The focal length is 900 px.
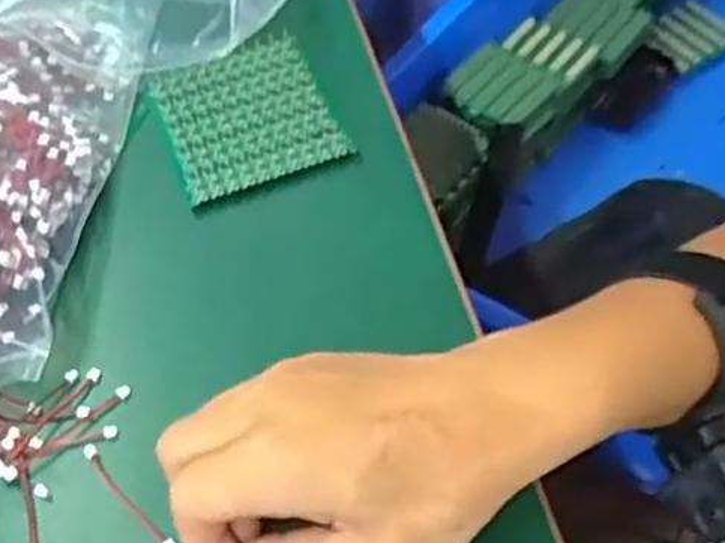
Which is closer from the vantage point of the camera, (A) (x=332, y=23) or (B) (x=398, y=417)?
(B) (x=398, y=417)

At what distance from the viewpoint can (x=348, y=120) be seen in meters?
0.434

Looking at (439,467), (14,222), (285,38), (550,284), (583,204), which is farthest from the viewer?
(583,204)

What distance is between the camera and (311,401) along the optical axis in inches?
10.81

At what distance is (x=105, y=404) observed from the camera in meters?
0.354

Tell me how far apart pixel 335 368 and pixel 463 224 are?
52.4 cm

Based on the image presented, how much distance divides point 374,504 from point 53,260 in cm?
19.8

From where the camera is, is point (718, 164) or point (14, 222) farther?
point (718, 164)

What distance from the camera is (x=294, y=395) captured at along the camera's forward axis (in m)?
0.278

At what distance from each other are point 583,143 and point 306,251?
0.601 m

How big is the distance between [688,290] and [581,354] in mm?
48

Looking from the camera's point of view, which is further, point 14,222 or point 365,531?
point 14,222

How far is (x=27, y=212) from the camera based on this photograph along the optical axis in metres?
0.383

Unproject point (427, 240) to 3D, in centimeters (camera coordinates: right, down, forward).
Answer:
(2.9, -1.3, 42.2)

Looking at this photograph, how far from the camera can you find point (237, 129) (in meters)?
0.436

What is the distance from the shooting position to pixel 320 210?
0.421 m

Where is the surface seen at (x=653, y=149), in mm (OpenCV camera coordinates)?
(297, -122, 961)

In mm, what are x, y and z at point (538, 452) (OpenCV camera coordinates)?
(54, 56, 277)

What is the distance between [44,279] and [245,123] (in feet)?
0.410

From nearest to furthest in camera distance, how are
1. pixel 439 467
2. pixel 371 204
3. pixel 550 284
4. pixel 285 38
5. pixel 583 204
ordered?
pixel 439 467, pixel 371 204, pixel 285 38, pixel 550 284, pixel 583 204

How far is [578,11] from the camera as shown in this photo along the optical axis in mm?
997

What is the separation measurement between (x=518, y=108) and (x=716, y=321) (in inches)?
21.73

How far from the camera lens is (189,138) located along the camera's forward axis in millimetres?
434
